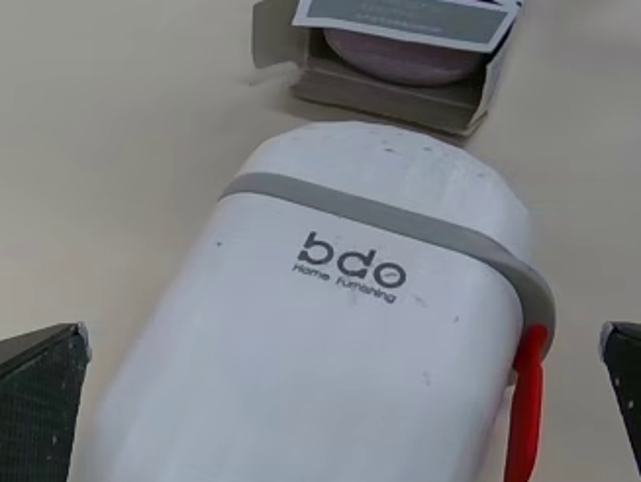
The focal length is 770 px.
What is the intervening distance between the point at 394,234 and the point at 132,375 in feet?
0.163

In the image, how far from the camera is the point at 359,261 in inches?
5.04

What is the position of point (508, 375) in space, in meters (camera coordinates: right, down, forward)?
(0.031, 0.023, 0.130)

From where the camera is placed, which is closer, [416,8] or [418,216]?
[418,216]

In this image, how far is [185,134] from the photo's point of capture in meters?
0.209

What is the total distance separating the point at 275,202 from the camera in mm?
139

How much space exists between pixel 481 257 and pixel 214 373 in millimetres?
49

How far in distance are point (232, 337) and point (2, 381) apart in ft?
0.160

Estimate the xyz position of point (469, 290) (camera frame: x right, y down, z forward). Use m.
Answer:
(0.024, 0.008, 0.126)

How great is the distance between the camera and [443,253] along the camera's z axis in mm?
130

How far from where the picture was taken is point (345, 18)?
0.201 meters

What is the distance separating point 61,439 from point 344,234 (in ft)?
0.197

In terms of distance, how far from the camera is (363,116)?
220 mm

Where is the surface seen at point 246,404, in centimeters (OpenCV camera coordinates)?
(-1.1, 2.4, 11.0)

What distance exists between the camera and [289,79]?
22.9cm

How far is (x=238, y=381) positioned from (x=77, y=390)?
24 millimetres

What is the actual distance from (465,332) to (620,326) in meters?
0.023

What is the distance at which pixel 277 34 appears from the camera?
0.215 meters

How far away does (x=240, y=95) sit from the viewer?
0.733 feet

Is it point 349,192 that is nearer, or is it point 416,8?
point 349,192
